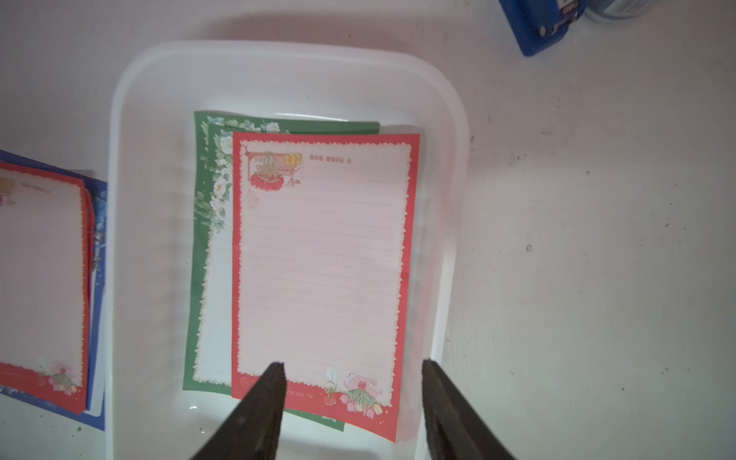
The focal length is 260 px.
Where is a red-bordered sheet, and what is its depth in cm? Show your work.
Position in the image: (323, 200)
Endpoints: (298, 409), (319, 135)
Size in pixels = sqrt((319 - 298)^2 + (409 - 135)^2) = 275 px
Real size: about 25.7 cm
Distance from the camera = focal length * real size / size in pixels = 260 * 25.7 / 275 = 24.3 cm
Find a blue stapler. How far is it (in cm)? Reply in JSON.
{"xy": [540, 20], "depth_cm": 19.3}
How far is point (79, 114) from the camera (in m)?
0.273
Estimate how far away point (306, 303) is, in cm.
25.4
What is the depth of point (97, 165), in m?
0.275
